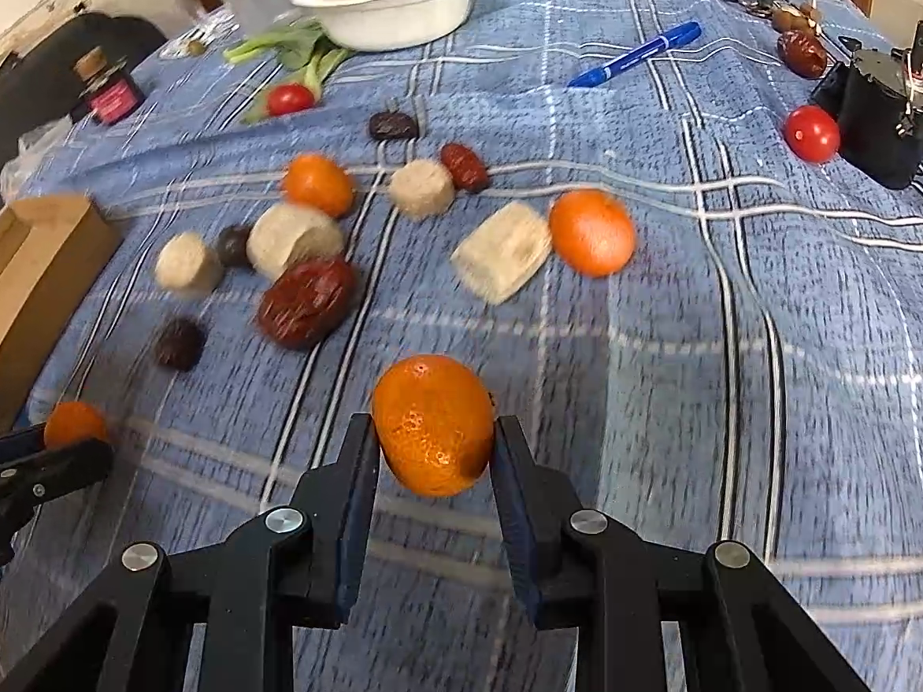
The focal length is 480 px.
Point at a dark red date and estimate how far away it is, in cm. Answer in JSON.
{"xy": [307, 304], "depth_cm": 17.6}
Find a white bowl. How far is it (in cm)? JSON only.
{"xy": [394, 20], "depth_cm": 29.3}
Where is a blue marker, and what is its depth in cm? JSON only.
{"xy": [683, 34], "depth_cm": 26.1}
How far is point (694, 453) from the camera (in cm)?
12.7
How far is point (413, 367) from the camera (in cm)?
11.5
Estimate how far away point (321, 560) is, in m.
0.071
